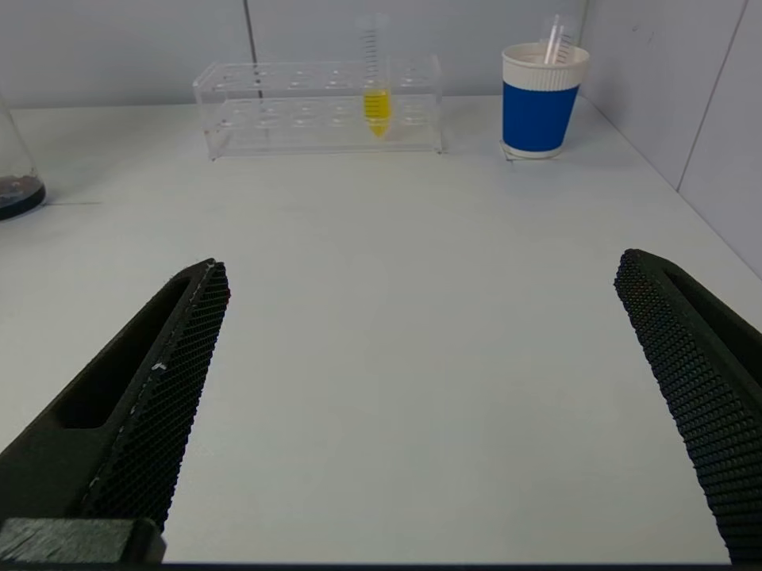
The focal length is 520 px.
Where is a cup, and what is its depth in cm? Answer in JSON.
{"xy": [539, 84], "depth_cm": 45.1}
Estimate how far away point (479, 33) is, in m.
0.632
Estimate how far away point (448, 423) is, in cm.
25.6
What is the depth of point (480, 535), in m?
0.210
